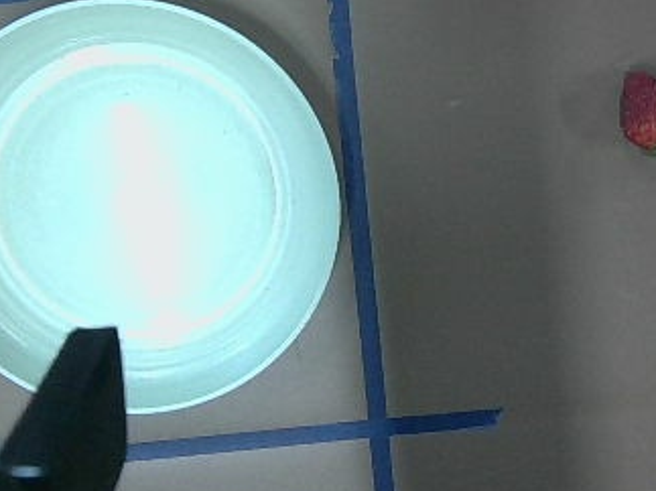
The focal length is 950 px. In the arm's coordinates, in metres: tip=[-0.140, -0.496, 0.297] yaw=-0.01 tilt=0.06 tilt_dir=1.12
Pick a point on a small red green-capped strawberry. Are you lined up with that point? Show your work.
Small red green-capped strawberry: pixel (652, 106)
Spot straight below the gripper: (360, 110)
Offset right in the image ~ 0.132 m
Offset up in the image ~ 0.003 m
Image right, in the arm's axes = (cos(yaw), sin(yaw)) = (cos(-0.01), sin(-0.01)) = (1.000, -0.010)
Image up, in the arm's axes = (-sin(yaw), cos(yaw)) = (0.010, 1.000)
Move = offset right * image right + offset up * image up = 0.132 * (1.000, -0.010) + 0.003 * (0.010, 1.000) = (0.132, 0.002) m
New position = tip + move = (-0.140, -0.496) + (0.132, 0.002) = (-0.008, -0.494) m
Distance to move = sqrt(0.132**2 + 0.002**2) = 0.132 m
Lined up (within 0.02 m)? 0.132 >= 0.02, so no
